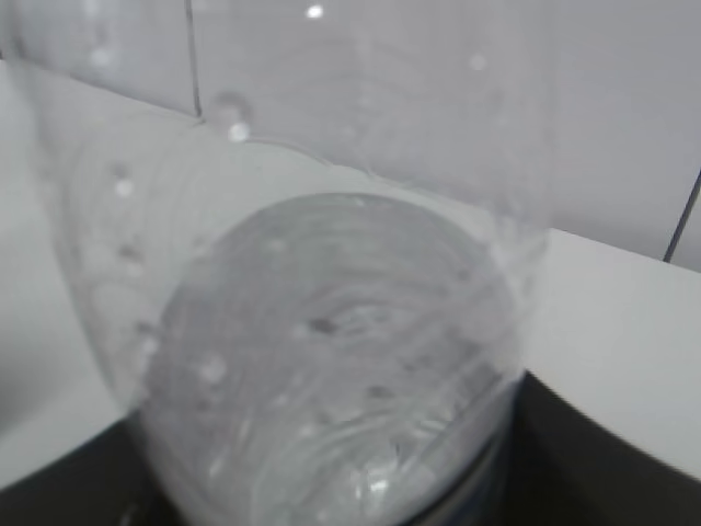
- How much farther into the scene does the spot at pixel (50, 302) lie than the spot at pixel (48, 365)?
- ~0.038 metres
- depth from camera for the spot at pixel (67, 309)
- ~0.269 metres
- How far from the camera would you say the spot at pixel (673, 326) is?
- ~0.277 metres
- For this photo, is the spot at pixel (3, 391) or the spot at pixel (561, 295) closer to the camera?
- The spot at pixel (3, 391)
